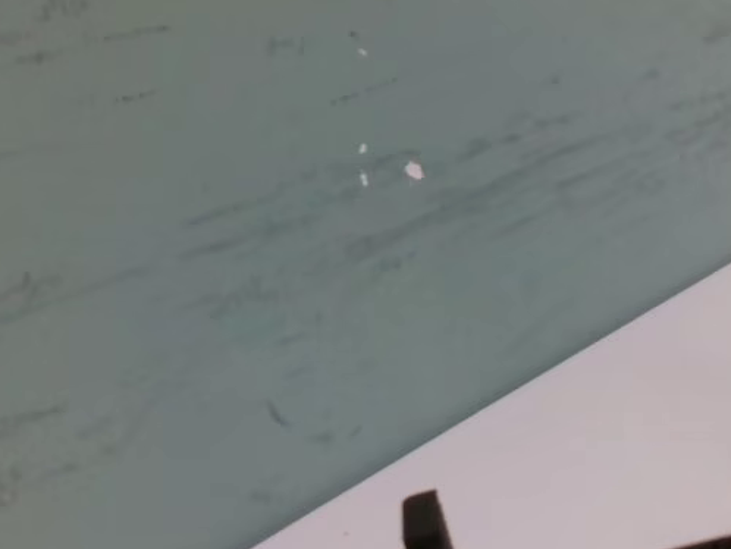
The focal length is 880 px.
Q: Depth-wise, which is further back, the surface at (633,486) or the surface at (491,452)?
A: surface at (491,452)
Q: How far from the camera would you say the surface at (373,276) is? [cm]
A: 40.9
Q: In this picture, how far from the camera is the surface at (6,3)? [cm]
A: 33.4
Q: I wonder if the surface at (527,301) is further away from the camera than the surface at (112,364). Yes or no?
A: yes
Q: What's the range from the camera to the surface at (658,502)? [cm]
A: 30.8
